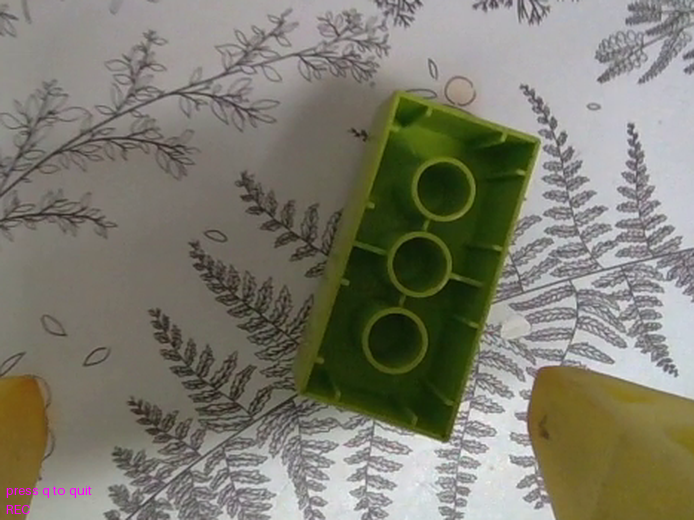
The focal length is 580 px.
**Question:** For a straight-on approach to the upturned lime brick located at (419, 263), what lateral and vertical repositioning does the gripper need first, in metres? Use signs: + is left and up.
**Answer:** -0.029, 0.002

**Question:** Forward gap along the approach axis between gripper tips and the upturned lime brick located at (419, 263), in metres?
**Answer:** 0.037

